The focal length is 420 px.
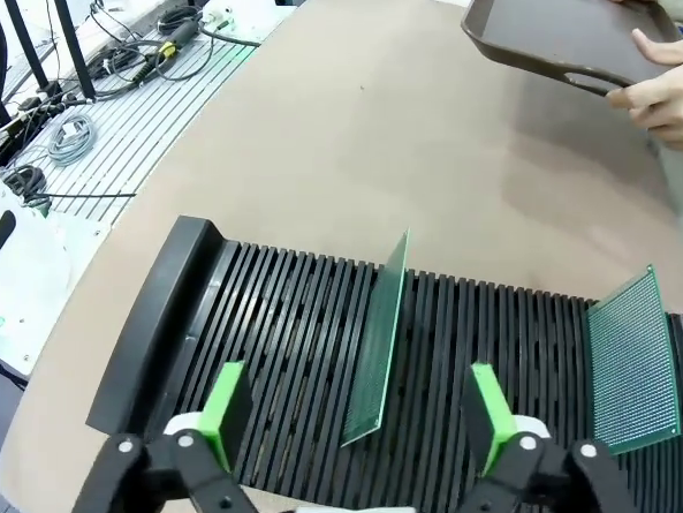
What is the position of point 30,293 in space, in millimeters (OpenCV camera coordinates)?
(-403, 46, 425)

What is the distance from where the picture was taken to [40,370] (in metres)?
0.284

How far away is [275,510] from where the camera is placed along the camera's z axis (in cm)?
22.4

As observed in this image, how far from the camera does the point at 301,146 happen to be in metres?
0.434

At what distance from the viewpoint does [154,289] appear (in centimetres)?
27.6

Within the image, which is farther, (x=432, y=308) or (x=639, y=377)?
(x=432, y=308)

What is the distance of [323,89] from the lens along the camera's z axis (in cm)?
50.2

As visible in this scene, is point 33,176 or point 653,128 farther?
point 33,176

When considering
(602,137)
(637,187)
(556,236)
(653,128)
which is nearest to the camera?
(653,128)

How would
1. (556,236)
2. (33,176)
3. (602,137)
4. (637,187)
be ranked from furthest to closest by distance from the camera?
(33,176)
(602,137)
(637,187)
(556,236)

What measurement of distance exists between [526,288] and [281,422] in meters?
0.210

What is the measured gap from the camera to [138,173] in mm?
618

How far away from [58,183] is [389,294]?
68.0cm

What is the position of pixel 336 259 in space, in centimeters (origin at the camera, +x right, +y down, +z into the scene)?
(-0.4, 0.3, 34.8)

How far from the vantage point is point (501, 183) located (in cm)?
39.8

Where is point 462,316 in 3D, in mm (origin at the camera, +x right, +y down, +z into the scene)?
(89, 44, 293)

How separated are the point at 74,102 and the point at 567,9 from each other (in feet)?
3.024

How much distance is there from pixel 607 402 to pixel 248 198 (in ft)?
1.161

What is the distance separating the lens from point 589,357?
26.6 cm

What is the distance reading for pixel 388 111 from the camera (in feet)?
1.541

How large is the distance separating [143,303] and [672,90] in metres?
0.440

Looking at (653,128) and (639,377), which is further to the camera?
(653,128)

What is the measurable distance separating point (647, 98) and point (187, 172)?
1.463ft
